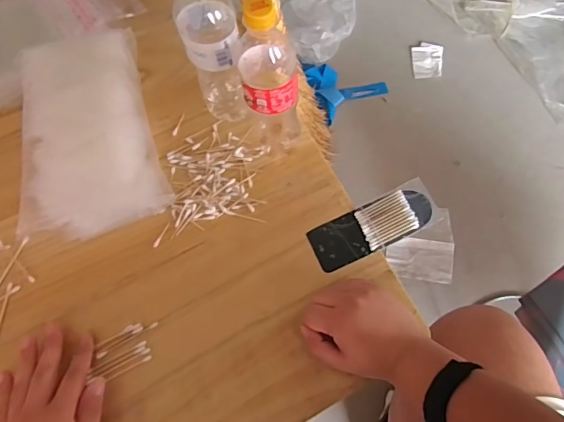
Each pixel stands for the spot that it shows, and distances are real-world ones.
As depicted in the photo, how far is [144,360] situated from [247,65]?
13.43 inches

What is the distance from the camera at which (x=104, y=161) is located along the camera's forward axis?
588 mm

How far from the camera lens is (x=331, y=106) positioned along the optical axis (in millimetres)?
1192

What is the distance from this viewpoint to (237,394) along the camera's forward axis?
20.16 inches

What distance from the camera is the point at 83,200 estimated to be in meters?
0.582

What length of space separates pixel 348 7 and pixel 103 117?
3.077ft

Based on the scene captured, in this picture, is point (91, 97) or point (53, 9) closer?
point (91, 97)

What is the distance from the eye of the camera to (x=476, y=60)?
45.70 inches

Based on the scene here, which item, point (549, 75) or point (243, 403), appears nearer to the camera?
point (243, 403)

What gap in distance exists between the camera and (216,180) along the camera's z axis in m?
0.598

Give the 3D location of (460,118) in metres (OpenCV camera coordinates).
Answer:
(0.475, -0.246, 1.126)

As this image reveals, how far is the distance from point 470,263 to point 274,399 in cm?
70.2

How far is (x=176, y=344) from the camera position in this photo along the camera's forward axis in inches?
21.02

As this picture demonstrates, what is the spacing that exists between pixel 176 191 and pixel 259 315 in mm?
190

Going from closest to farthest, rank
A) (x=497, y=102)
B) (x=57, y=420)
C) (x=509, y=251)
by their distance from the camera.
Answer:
(x=57, y=420) < (x=509, y=251) < (x=497, y=102)

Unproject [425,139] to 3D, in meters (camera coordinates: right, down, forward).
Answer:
(0.382, -0.191, 1.141)

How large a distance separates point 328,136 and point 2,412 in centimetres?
86.7

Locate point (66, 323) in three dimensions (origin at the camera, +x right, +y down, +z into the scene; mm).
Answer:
(-238, 125, 551)

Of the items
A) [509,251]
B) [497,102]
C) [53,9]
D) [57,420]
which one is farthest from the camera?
[497,102]

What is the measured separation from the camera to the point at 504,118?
1.082 meters

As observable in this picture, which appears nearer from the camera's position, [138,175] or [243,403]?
[243,403]

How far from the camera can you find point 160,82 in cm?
67.1

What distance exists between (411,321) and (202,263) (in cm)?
25.9
